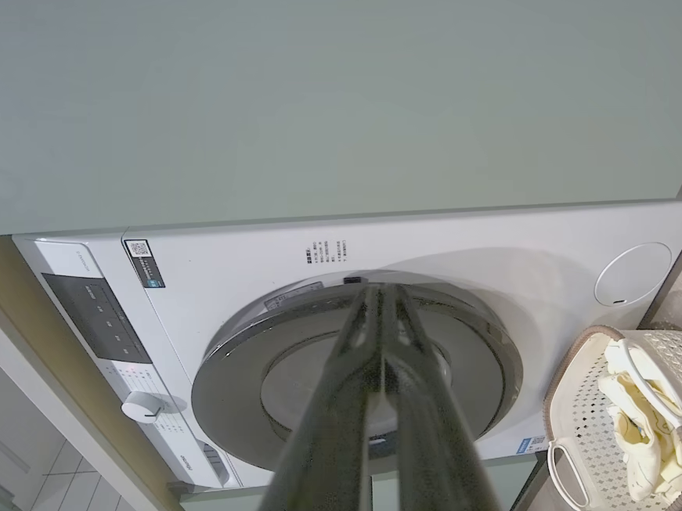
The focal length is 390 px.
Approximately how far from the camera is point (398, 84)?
33.7 cm

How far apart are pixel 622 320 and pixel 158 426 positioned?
0.742m

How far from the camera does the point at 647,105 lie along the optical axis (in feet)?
1.144

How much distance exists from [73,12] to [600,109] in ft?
1.538

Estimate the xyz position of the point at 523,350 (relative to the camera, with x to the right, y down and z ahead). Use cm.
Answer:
(27.8, 14.6, 55.9)

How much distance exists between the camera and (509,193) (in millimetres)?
402

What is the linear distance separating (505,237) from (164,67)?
0.382m

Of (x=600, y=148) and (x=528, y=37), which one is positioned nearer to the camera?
(x=528, y=37)

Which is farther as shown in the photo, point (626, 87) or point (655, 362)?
point (655, 362)

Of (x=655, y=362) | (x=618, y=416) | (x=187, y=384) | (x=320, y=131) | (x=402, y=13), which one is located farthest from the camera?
(x=187, y=384)

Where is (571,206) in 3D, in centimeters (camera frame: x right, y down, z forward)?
(27.2, -5.8, 42.2)

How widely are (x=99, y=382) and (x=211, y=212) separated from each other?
0.375m

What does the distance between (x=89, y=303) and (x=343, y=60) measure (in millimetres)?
402

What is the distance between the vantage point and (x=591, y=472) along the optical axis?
0.573 m

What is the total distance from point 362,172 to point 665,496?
1.792ft

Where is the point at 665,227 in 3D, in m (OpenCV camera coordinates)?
(0.414, -0.036, 0.439)

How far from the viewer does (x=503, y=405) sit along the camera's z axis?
580mm

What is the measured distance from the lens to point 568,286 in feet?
1.599

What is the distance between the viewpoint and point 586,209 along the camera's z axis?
0.420m

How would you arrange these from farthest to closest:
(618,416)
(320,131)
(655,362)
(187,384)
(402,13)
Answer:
1. (187,384)
2. (618,416)
3. (655,362)
4. (320,131)
5. (402,13)

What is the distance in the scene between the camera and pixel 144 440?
27.20 inches

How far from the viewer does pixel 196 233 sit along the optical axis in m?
0.419
